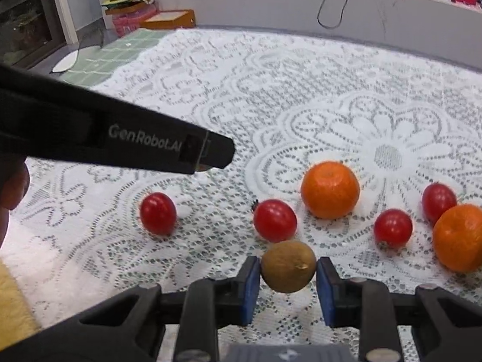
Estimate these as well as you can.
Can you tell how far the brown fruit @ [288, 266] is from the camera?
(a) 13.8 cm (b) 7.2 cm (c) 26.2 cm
a
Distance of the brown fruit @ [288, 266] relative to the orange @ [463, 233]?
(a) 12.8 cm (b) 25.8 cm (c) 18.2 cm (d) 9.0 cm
a
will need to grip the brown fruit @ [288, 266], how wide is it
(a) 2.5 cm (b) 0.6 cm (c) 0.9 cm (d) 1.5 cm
a
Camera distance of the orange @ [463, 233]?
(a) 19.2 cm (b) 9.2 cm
a
